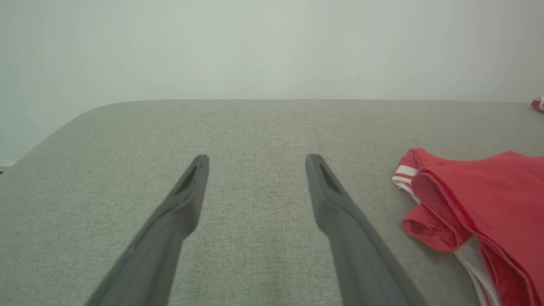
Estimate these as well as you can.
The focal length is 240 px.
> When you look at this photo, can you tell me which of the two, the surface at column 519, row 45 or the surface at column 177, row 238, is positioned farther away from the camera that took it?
The surface at column 519, row 45 is the farther one.
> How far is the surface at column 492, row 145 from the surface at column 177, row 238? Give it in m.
Best guess: 0.425 meters.
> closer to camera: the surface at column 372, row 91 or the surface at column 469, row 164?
I'd say the surface at column 469, row 164.
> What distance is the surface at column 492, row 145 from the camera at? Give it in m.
It's 0.338 meters away.
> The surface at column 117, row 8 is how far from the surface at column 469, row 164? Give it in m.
~0.680 meters
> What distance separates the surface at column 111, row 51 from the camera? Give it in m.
Roughly 0.545 meters from the viewpoint.
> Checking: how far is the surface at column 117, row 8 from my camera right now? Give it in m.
0.503 meters, roughly.
